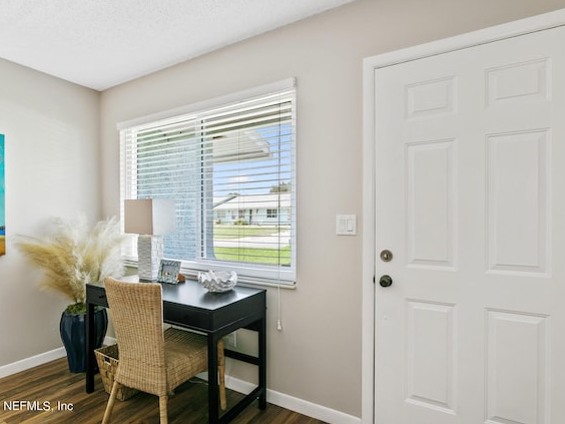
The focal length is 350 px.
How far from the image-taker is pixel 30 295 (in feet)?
9.36

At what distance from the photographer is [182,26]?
2203mm

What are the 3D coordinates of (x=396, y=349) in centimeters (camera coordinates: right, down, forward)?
(60, 72, 182)

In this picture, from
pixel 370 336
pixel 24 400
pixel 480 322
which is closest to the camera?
pixel 480 322

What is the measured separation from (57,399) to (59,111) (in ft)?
7.50

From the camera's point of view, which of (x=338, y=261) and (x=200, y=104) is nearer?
(x=338, y=261)

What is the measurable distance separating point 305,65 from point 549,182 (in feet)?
4.67

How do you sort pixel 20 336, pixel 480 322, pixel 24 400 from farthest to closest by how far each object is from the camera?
pixel 20 336 > pixel 24 400 > pixel 480 322

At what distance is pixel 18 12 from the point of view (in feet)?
6.72

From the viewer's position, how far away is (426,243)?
1.74 meters

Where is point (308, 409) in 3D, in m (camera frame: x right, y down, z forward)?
(0.16, 1.21, 2.12)

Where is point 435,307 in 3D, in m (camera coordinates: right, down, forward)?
(0.76, 0.47, 1.72)

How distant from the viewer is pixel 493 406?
5.24 feet

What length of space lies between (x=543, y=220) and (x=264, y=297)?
1552 millimetres

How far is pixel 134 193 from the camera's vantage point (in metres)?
3.22

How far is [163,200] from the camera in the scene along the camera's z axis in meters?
2.50

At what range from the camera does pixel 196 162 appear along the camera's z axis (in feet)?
9.04

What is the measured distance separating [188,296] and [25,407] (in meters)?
1.33

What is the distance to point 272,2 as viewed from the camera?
6.42ft

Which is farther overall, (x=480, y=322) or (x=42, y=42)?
(x=42, y=42)

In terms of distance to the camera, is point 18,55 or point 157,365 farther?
point 18,55

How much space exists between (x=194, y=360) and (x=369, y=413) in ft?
3.33

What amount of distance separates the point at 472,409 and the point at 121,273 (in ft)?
8.60
